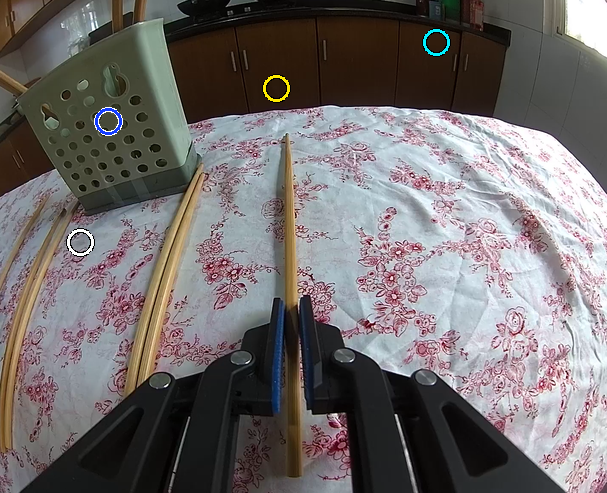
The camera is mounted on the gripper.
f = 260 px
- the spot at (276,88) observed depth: 115.7 centimeters.
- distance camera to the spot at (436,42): 93.9 centimeters.
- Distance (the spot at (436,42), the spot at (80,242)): 159.5 centimeters.
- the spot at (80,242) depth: 17.2 centimeters.
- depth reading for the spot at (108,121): 13.8 centimeters.
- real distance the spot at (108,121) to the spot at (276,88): 123.9 centimeters.
